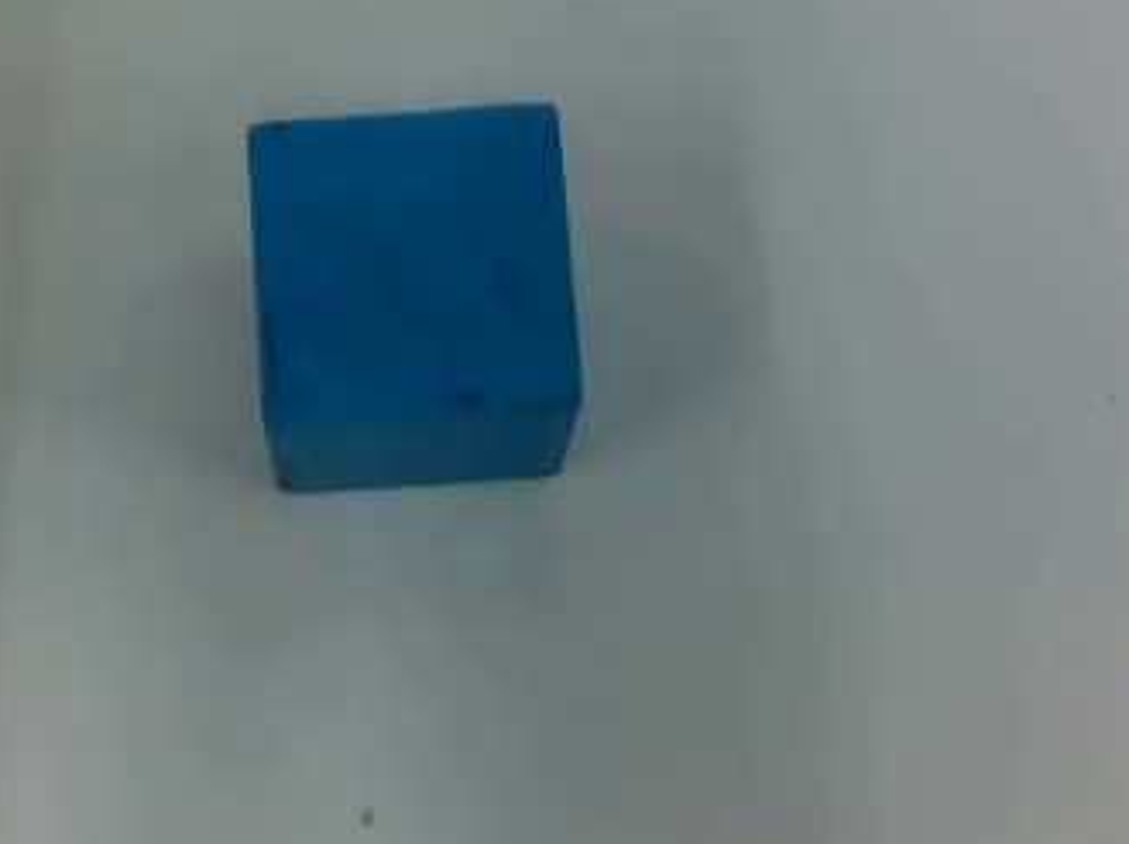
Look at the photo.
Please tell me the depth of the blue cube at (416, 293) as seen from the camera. About 31.9 cm
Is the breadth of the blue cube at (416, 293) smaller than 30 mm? Nope
